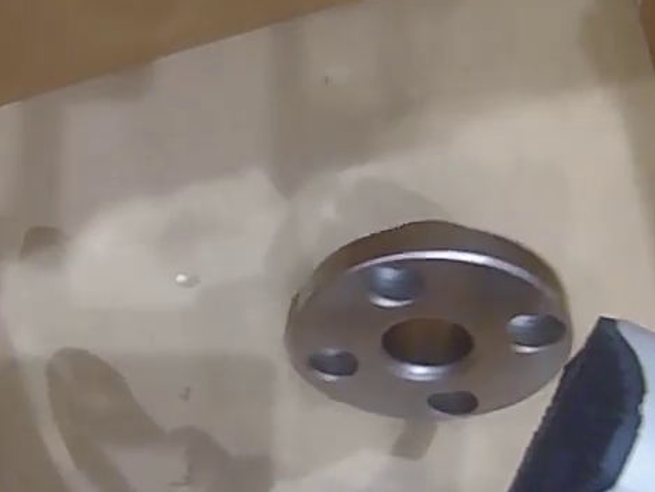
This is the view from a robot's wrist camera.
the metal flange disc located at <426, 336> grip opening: 5.6 cm.
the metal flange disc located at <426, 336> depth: 14.8 cm.
